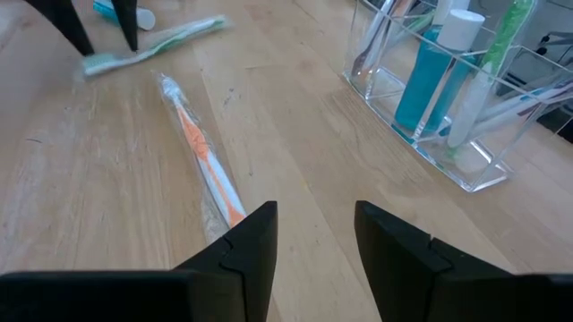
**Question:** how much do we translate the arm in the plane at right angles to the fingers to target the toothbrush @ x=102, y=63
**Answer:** 7.8 inches to the left, then 1.9 inches up

